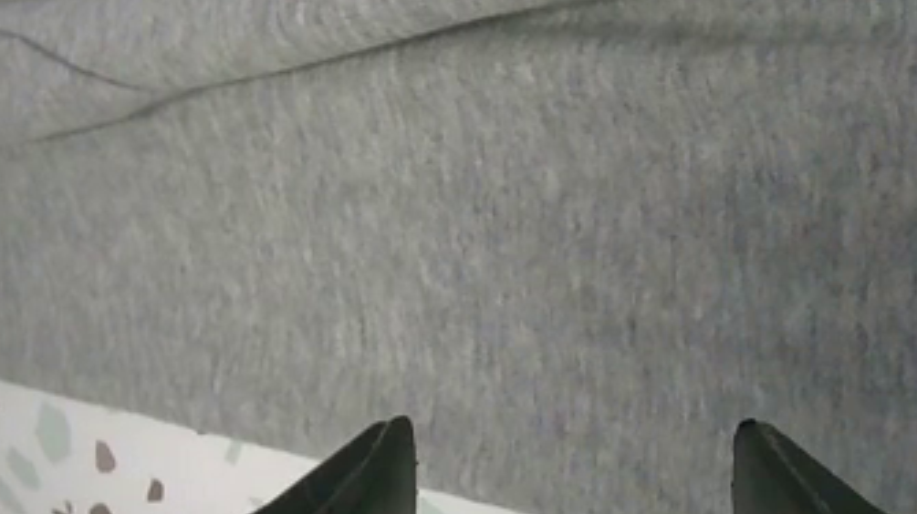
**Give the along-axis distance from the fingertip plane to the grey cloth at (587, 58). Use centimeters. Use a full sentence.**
Moving straight along its axis, the tool tip reaches the level of the grey cloth at (587, 58) after 6.8 cm.

